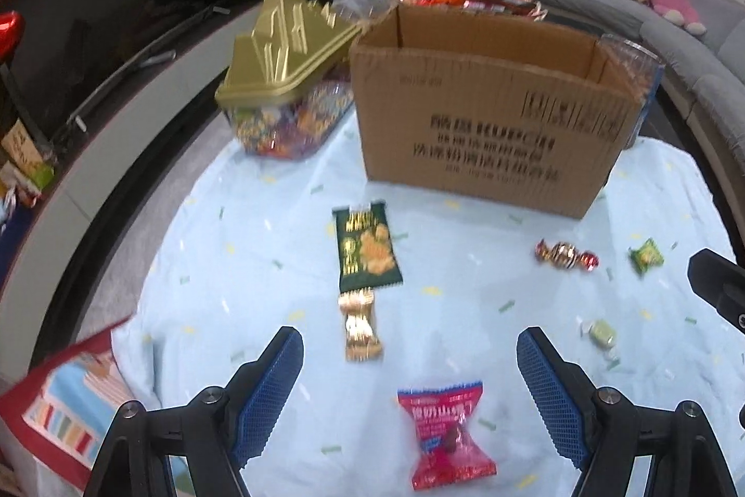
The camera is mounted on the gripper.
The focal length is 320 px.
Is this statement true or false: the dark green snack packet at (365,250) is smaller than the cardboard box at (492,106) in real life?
True

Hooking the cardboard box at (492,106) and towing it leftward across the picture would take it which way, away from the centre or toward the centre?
Toward the centre

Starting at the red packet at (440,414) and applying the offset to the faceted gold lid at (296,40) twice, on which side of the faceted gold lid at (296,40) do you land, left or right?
Left

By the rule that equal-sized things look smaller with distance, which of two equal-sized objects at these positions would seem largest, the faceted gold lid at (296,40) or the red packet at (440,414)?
The red packet

